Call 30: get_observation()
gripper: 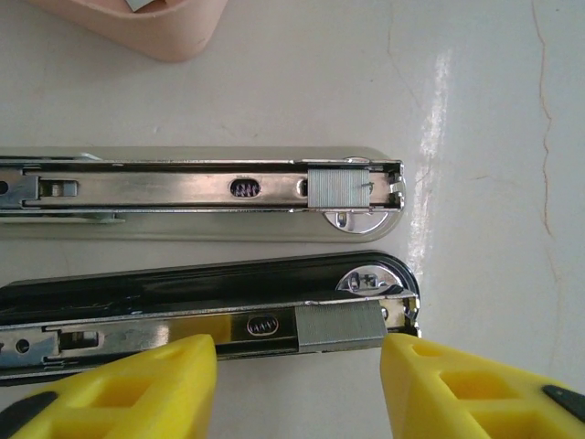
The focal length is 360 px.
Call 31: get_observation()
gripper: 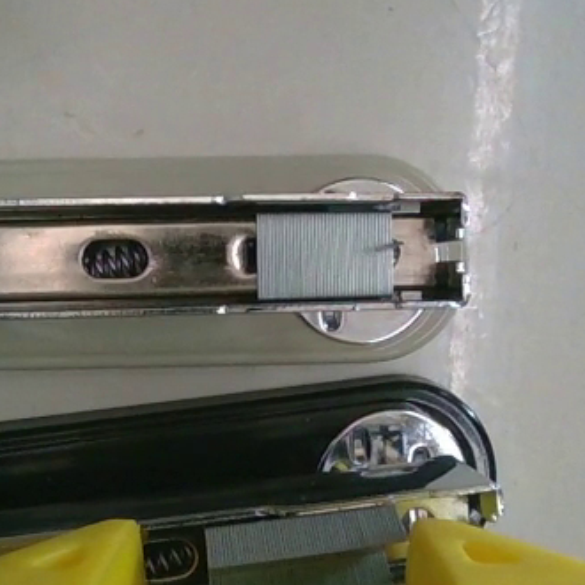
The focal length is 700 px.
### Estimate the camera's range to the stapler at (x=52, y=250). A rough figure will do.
9 cm

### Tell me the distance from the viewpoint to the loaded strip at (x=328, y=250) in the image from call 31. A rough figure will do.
10 cm

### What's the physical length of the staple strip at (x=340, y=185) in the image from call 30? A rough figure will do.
2 cm

